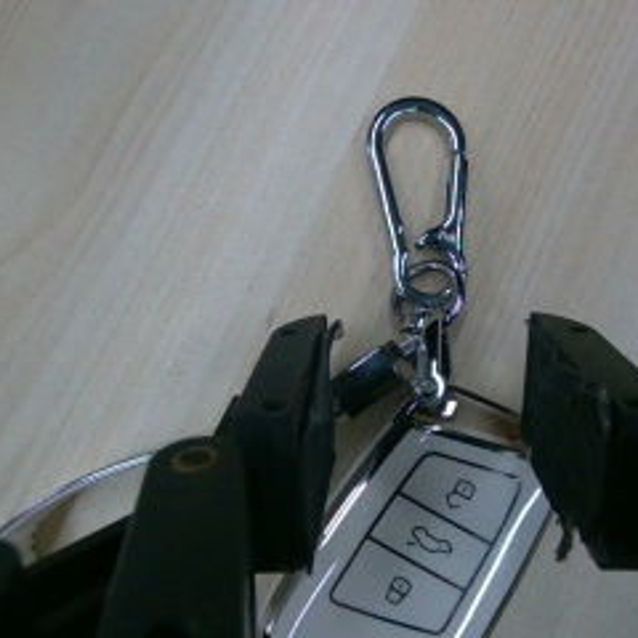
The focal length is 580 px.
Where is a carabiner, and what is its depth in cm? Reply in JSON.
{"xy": [424, 110], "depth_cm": 12.4}
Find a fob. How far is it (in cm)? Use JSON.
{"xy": [439, 511], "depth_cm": 10.9}
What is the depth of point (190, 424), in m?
0.125
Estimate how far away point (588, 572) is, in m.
0.125
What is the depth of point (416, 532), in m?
0.108
